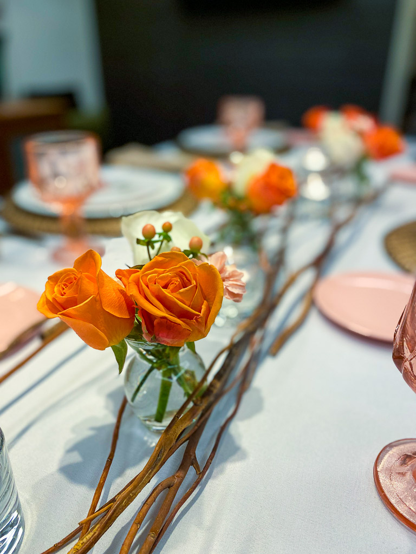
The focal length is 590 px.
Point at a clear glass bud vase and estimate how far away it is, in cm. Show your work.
Location: (161, 381)
Opposite edges: (144, 423), (175, 347)
Span in the image = sqrt((175 - 144)^2 + (423 - 347)^2) = 82 px
Actual span: about 6.1 cm
Distance from the camera = focal length * actual span / span in the image = 590 * 6.1 / 82 = 43.9 cm
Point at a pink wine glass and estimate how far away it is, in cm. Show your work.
Location: (66, 182)
Opposite edges: (59, 132), (72, 261)
Span in the image = sqrt((72 - 59)^2 + (261 - 132)^2) = 130 px
Actual span: about 16.0 cm
Distance from the camera = focal length * actual span / span in the image = 590 * 16.0 / 130 = 72.6 cm
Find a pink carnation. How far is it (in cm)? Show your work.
Location: (228, 276)
Opposite edges: (212, 254), (241, 299)
Span in the image = sqrt((241 - 212)^2 + (299 - 254)^2) = 54 px
Actual span: about 3.7 cm
Distance from the camera = focal length * actual span / span in the image = 590 * 3.7 / 54 = 40.4 cm
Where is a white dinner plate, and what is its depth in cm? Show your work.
Location: (113, 192)
Opposite edges: (15, 202), (183, 185)
Span in the image = sqrt((183 - 15)^2 + (202 - 185)^2) = 169 px
Actual span: about 24.7 cm
Distance from the camera = focal length * actual span / span in the image = 590 * 24.7 / 169 = 86.2 cm
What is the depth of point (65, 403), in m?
0.48
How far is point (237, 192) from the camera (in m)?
0.62
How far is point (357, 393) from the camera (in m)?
0.48
